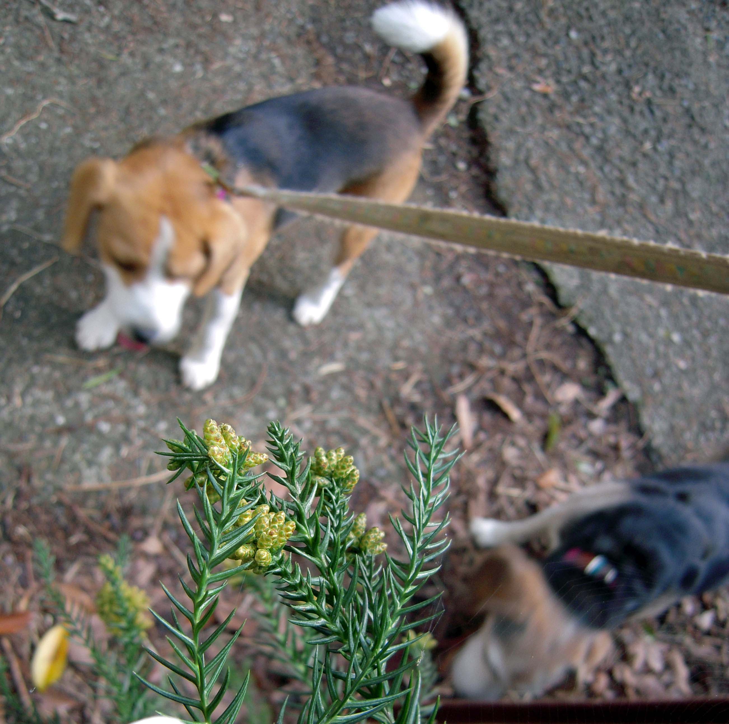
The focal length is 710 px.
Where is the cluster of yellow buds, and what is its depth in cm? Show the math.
Position in the image: (217, 453)
Endpoints: (167, 465), (264, 453)
Apparent size = sqrt((264 - 167)**2 + (465 - 453)**2) = 98 px
Physical size ~ 3.0 cm
Depth = focal length * physical size / apparent size = 710 * 3.0 / 98 = 21.7 cm
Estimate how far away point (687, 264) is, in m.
0.298
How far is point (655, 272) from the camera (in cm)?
30.6
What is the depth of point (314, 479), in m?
0.233
